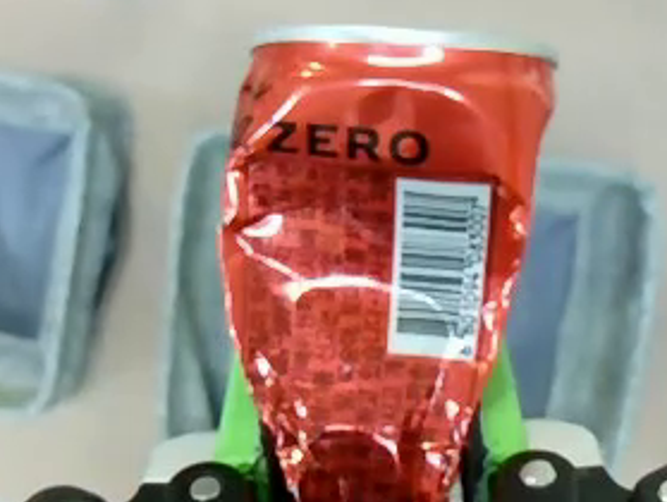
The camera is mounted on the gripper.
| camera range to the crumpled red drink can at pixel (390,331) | 114 mm. |
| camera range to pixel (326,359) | 116 mm. |
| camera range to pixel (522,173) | 110 mm. |
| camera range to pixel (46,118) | 593 mm. |
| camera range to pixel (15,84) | 532 mm. |
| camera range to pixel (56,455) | 627 mm. |
